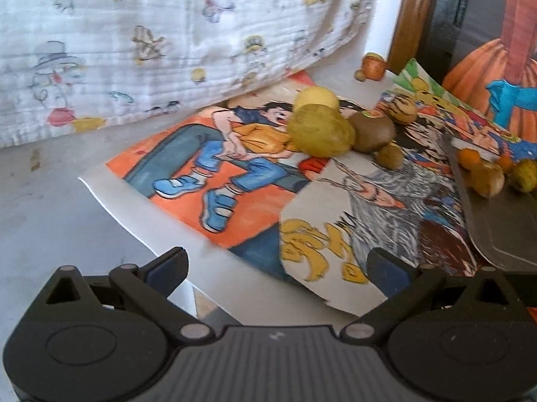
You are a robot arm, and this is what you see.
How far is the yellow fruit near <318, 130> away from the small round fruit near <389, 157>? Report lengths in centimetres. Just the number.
9.2
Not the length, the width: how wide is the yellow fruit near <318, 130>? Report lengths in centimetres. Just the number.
6.8
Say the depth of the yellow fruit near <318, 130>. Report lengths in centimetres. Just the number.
25.7
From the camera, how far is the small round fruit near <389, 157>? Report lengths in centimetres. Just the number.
28.8
